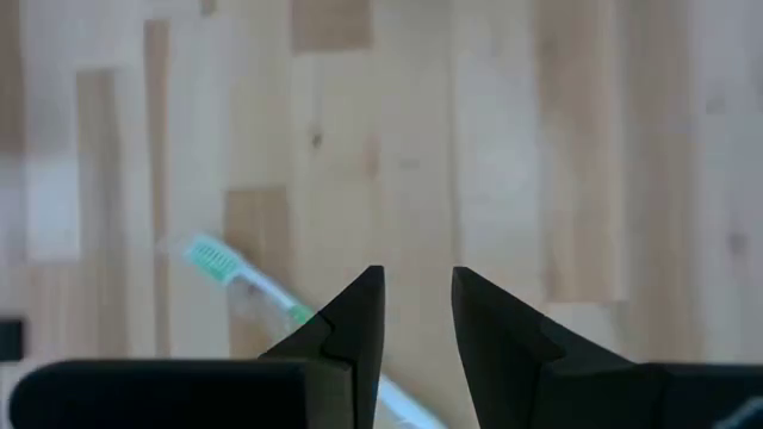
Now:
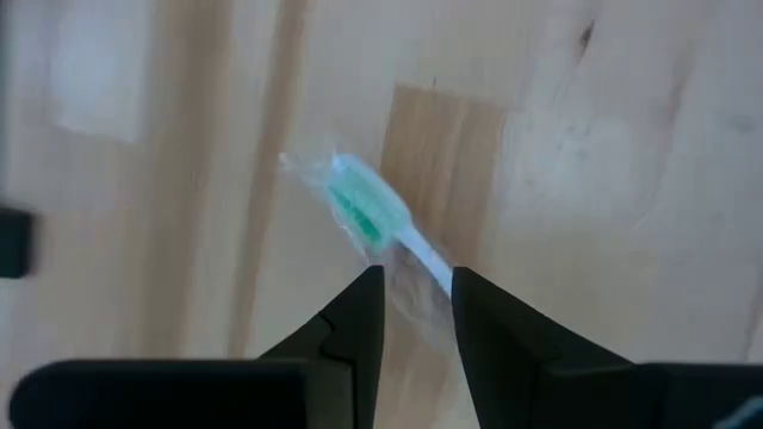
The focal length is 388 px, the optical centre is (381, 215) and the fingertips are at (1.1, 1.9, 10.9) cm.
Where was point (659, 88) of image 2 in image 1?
[362, 157]
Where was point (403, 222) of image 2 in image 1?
[239, 265]
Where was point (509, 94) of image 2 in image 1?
[284, 178]
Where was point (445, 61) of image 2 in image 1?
[245, 166]
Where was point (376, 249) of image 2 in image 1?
[222, 285]
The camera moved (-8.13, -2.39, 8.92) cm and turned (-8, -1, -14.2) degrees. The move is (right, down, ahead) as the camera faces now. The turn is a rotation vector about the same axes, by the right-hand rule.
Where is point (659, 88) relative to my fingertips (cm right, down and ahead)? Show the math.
In image 1: (362, 157)
Lens distortion: small
Without the rotation = (362, 157) rotated by (8, 1, 14.2) degrees = (390, 98)
Parallax in x = 390 - 659 = -269 px
Pixels from centre = 390 - 381 = 9 px
Depth = (focal length * move right - pixels from centre * move ahead) / parallax = (388 * (-8.13) - 9 * 8.92) / (-269) = (-3154.44 - 80.28) / (-269) = -3234.72 / (-269) = 12.0 cm
Right of the camera = (x - centre x) * depth / focal length = (659 - 381) * 12.0 / 388 = 8.6 cm
Down from the camera = (y - centre y) * depth / focal length = (88 - 215) * 12.0 / 388 = -3.9 cm
From the fingertips = (right, down, depth) - fingertips = (8.6, -3.9, 12.0) - (1.1, 1.9, 10.9) = (7.5, -5.8, 1.1) cm
Between the fingers? no
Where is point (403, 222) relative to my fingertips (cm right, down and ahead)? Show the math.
In image 1: (239, 265)
Lens distortion: small
Without the rotation = (239, 265) rotated by (8, 1, 14.2) degrees = (246, 176)
Parallax in x = 246 - 403 = -157 px
Pixels from centre = 246 - 381 = -135 px
Depth = (focal length * move right - pixels from centre * move ahead) / parallax = (388 * (-8.13) - (-135) * 8.92) / (-157) = (-3154.44 - (-1204.2)) / (-157) = -1950.24 / (-157) = 12.4 cm
Right of the camera = (x - centre x) * depth / focal length = (403 - 381) * 12.4 / 388 = 0.7 cm
Down from the camera = (y - centre y) * depth / focal length = (222 - 215) * 12.4 / 388 = 0.2 cm
From the fingertips = (right, down, depth) - fingertips = (0.7, 0.2, 12.4) - (1.1, 1.9, 10.9) = (-0.4, -1.7, 1.5) cm
Between the fingers? no
